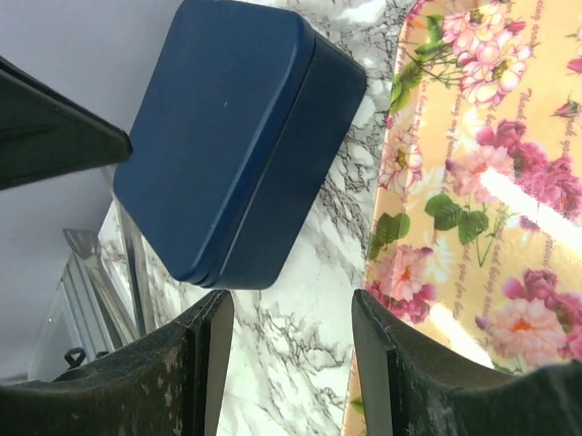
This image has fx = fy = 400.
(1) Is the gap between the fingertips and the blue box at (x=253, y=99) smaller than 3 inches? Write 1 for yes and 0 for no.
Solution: 0
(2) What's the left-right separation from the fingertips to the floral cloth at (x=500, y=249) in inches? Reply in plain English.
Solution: 4 inches to the right.
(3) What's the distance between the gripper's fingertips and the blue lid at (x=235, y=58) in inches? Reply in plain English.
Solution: The fingertips are 7 inches from the blue lid at (x=235, y=58).
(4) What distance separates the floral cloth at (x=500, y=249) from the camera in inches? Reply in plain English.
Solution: Around 8 inches.
